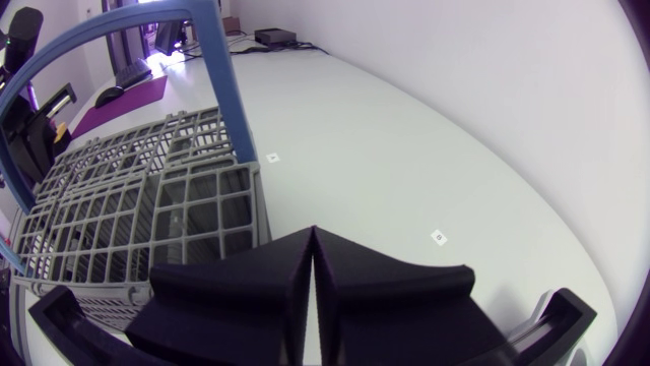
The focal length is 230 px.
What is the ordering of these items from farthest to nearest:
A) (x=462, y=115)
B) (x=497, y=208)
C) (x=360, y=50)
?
(x=360, y=50) → (x=462, y=115) → (x=497, y=208)

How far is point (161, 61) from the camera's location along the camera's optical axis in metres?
0.832

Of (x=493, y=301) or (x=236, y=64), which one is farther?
(x=236, y=64)

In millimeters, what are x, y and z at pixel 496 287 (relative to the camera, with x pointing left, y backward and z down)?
(-196, -170, 126)

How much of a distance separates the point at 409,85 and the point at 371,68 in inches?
5.90

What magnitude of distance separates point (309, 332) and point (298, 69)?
2.035 feet

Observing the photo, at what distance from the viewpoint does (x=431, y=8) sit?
1.191 ft

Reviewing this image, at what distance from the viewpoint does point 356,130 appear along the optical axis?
14.74 inches

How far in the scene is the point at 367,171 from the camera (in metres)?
0.302

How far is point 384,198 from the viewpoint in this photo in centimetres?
26.6

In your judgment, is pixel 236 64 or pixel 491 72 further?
pixel 236 64

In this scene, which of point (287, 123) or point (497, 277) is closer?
point (497, 277)

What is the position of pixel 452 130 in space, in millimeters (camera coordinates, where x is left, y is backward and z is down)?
(-271, -396, -81)

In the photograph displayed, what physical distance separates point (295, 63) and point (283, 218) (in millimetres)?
560

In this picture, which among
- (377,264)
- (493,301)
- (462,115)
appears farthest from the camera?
(462,115)

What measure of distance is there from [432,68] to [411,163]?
279 mm

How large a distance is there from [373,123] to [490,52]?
0.281 m

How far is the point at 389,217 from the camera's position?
0.246 meters

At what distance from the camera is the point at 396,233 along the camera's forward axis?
0.230 meters

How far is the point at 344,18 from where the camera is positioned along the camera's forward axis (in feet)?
2.025

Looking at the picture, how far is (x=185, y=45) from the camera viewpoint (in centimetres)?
108.5

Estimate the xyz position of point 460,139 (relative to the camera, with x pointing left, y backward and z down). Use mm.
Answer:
(-275, -374, -60)

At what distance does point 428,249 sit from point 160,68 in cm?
105.0
